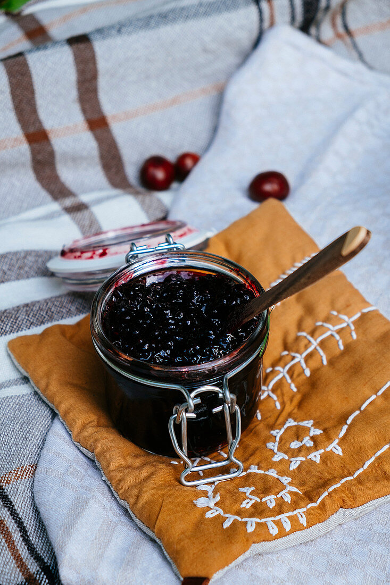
- Where along the depth axis is the spot at pixel (207, 244), counting from the camera?
(A) 10.2 inches
(B) 5.1 inches
(C) 20.4 inches
- C
- Estimate the camera's range to the jar of jam @ (180, 375).
(A) 20.6 inches
(B) 43.0 inches
(C) 14.3 inches
(D) 29.8 inches
- C
- In terms of distance from the camera, by what margin does the spot at pixel (219, 7) exceed the metal wire bail clasp @ (231, 443)?
(A) 19.9 inches
(B) 3.7 inches
(C) 11.4 inches
(D) 6.5 inches
- C
- If I'm looking through this camera, how far away is the jar lid @ (115, 249)?
(A) 33.4 inches
(B) 19.3 inches
- B
- If I'm looking through this camera, how far away is the spot at pixel (41, 37)?
(A) 9.8 inches
(B) 41.9 inches
(C) 15.9 inches
(D) 25.8 inches
- D
